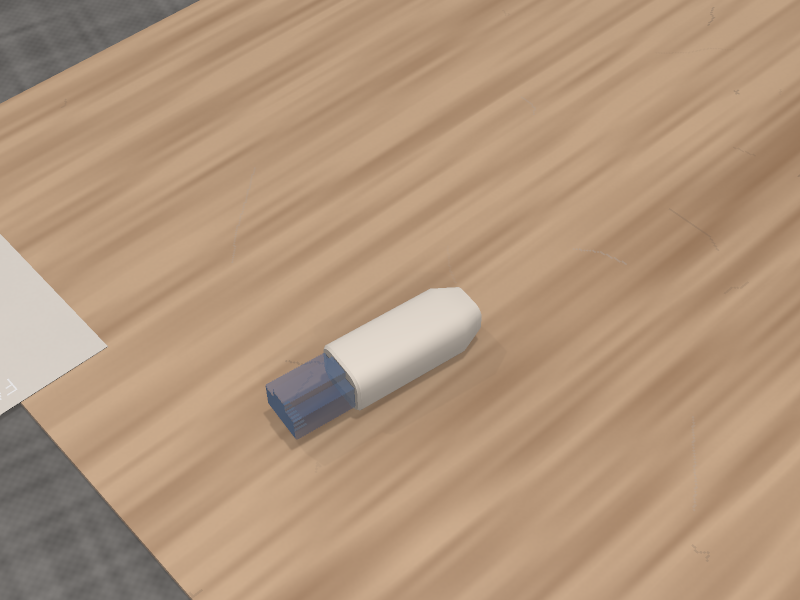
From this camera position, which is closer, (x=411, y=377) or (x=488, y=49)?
(x=411, y=377)

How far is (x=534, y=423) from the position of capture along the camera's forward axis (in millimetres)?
264

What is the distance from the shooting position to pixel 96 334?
0.920ft

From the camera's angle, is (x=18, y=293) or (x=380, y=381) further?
(x=18, y=293)

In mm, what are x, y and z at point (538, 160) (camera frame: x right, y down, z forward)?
(35, -36, 316)

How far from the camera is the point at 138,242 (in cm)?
29.9

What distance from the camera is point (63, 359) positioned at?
276mm

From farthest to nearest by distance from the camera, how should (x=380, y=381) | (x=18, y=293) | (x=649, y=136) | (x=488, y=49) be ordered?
(x=488, y=49)
(x=649, y=136)
(x=18, y=293)
(x=380, y=381)

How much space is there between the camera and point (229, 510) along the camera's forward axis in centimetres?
25.1

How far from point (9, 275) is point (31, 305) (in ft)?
0.038

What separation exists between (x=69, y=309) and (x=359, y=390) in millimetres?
75

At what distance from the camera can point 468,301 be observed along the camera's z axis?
0.272 m

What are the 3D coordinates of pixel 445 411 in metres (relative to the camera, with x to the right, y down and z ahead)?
(0.010, 0.024, 0.267)

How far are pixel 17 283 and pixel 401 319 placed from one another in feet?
0.306

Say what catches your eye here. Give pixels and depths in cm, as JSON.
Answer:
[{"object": "plug", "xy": [375, 359], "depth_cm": 26.0}]

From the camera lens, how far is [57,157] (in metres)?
0.318

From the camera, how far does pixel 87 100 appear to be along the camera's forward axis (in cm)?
33.2

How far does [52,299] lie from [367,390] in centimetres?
8.1
